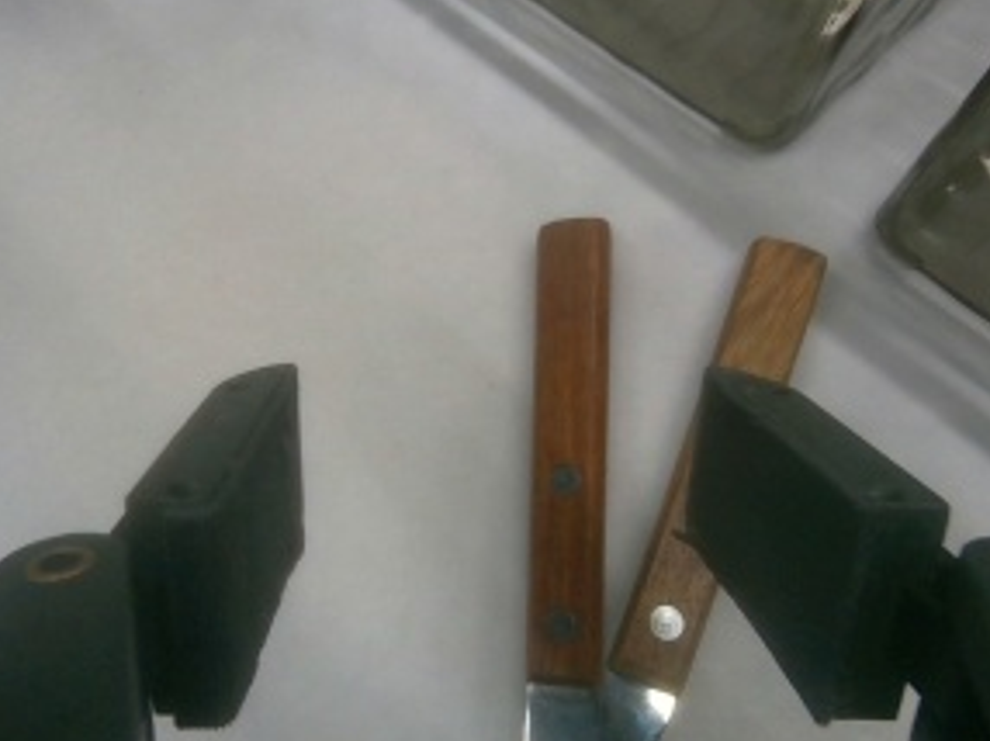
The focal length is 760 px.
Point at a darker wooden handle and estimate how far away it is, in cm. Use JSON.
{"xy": [572, 247], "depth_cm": 16.6}
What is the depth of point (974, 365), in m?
0.16
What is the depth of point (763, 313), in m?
0.16
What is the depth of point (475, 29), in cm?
20.8
